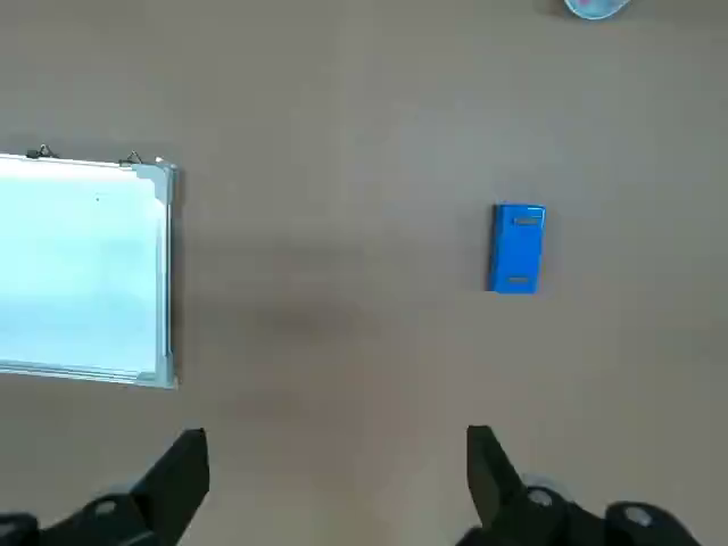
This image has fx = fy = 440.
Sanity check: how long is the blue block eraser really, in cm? around 10.7 cm
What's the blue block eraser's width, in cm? around 5.8 cm
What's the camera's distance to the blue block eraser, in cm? around 52.5 cm
